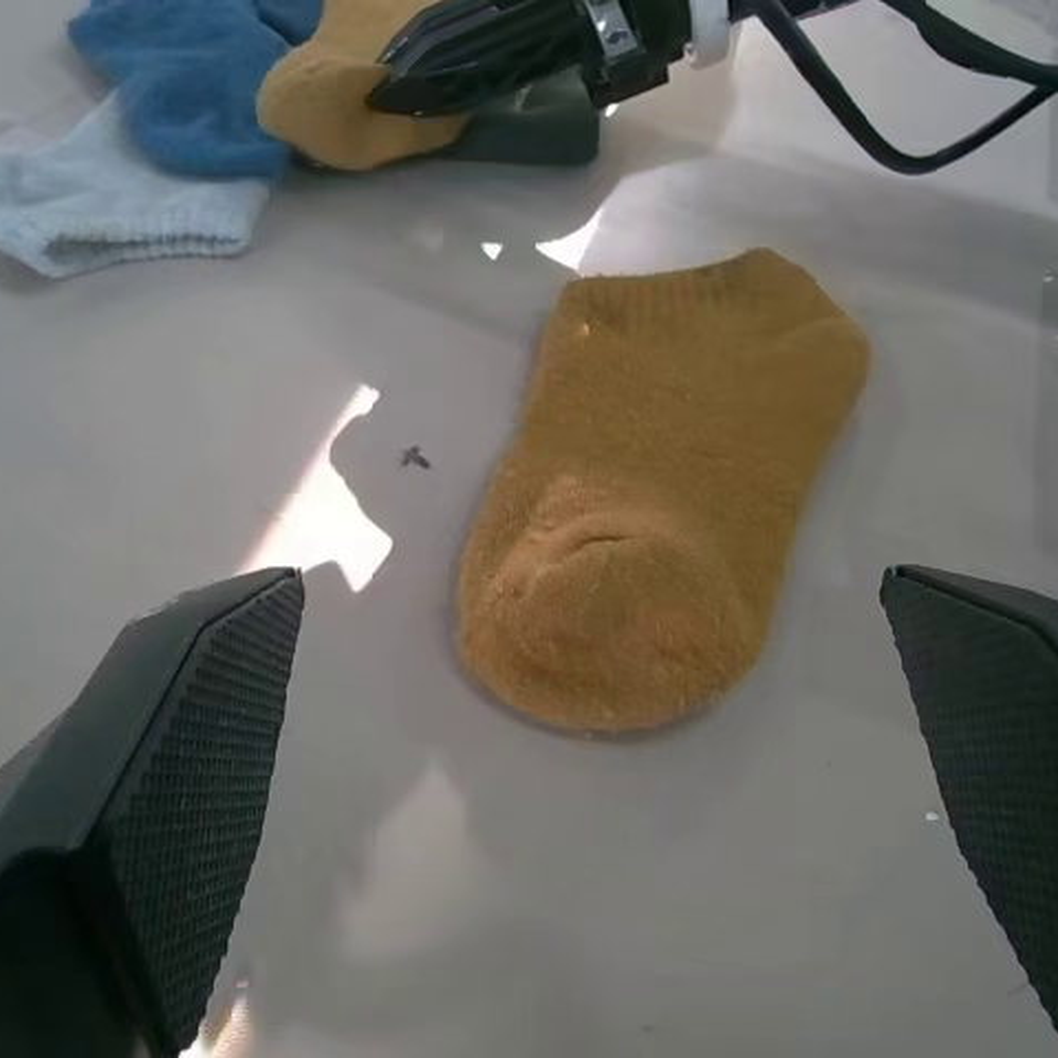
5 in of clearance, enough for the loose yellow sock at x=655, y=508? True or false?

True

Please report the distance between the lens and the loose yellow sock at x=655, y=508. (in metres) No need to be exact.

0.21 m.

